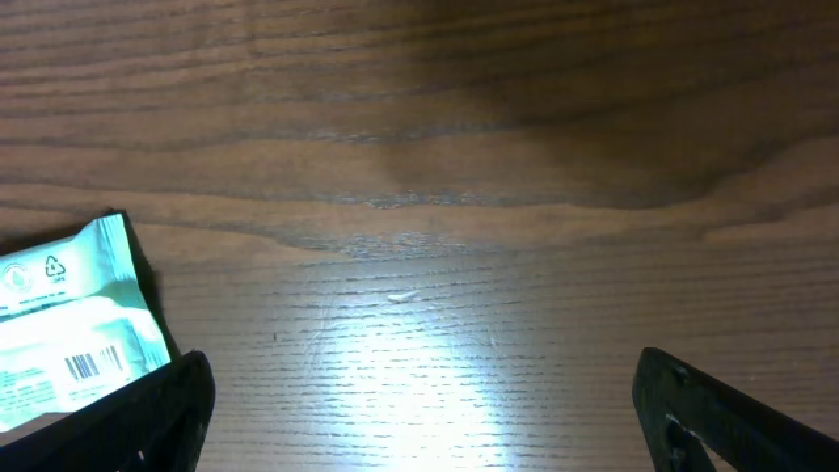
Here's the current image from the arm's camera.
depth reading for the teal packet - 0.18 m
hand lateral shift for the teal packet - Left: 0.14 m
